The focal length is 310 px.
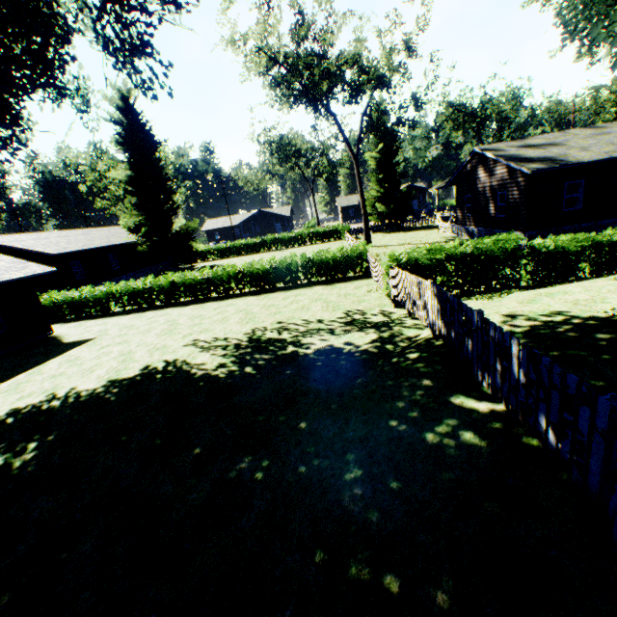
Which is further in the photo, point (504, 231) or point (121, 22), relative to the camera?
point (504, 231)

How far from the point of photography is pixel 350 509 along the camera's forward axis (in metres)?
3.66

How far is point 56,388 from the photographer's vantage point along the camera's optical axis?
1064 cm

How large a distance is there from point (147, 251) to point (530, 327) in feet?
121

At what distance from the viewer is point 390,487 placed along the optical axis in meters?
3.79

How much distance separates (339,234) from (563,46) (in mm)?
28892

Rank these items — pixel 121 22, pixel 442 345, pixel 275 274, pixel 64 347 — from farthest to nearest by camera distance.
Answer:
pixel 275 274 > pixel 64 347 > pixel 121 22 > pixel 442 345

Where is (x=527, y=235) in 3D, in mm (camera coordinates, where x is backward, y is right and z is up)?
(-18562, 13197, 4380)

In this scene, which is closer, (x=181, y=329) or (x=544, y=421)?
(x=544, y=421)

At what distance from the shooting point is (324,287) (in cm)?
1809

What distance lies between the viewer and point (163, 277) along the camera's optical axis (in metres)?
21.1

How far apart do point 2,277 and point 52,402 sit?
10029mm

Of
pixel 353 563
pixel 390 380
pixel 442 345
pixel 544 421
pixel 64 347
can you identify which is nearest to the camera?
pixel 353 563

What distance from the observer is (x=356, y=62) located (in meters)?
24.7

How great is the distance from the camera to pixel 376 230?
44.3 metres

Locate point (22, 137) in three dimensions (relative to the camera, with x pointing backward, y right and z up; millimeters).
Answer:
(-14500, -13435, 8043)

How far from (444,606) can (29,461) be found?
872 cm

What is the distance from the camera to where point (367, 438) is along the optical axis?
4.76 meters

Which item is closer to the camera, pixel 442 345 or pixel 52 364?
pixel 442 345

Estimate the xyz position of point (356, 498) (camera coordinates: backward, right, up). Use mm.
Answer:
(-3771, 583, -2328)

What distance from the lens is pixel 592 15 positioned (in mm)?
15547

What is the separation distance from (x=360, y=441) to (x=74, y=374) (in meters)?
11.7

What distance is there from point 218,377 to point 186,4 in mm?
13000
